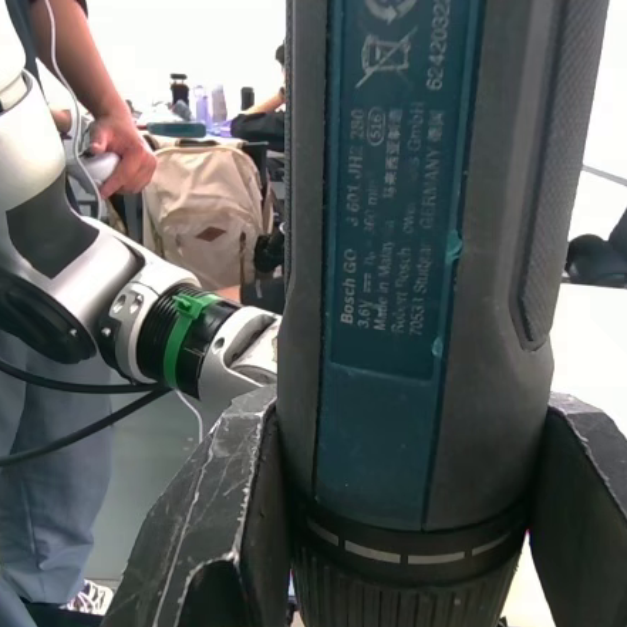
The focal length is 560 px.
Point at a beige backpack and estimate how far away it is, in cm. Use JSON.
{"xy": [218, 192], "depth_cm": 116.2}
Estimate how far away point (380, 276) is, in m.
0.062
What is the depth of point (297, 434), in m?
0.073
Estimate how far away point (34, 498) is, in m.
0.807
